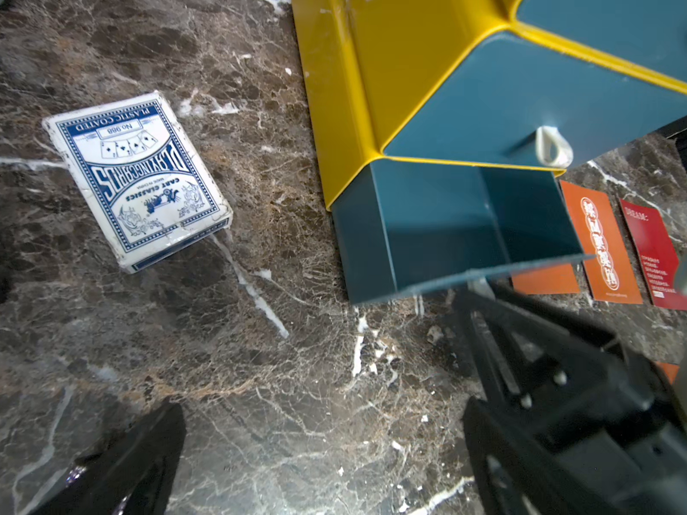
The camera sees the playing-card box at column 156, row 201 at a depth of 7 inches.
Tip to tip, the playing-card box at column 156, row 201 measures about 4 inches.
